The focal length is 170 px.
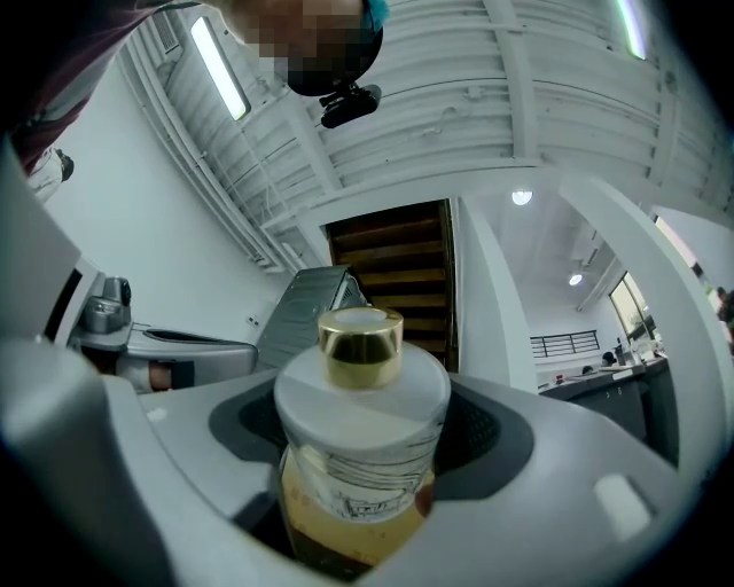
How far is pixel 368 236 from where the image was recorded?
1.76 m

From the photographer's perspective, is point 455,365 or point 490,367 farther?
point 455,365

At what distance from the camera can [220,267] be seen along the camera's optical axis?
191.0 cm

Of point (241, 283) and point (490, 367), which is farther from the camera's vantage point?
point (241, 283)

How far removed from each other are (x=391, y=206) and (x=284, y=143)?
4.053 feet

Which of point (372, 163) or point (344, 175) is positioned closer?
point (372, 163)

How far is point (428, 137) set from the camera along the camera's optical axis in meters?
1.09

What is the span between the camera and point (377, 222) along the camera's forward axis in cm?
172.5

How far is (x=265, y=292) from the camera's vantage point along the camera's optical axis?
8.359 ft

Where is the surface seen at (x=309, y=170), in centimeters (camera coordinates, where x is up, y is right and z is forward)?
(119.4, -59.1, 152.1)

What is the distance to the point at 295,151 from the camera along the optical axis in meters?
1.38

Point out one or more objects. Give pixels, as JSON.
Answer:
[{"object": "bottle", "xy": [365, 448]}]

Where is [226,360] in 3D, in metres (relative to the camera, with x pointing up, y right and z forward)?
(-0.047, -0.091, 0.090)

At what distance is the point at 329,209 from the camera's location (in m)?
1.57

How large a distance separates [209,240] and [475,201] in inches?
114.55

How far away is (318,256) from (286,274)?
1171 millimetres

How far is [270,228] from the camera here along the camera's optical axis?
6.143ft

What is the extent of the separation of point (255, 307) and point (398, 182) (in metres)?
2.50
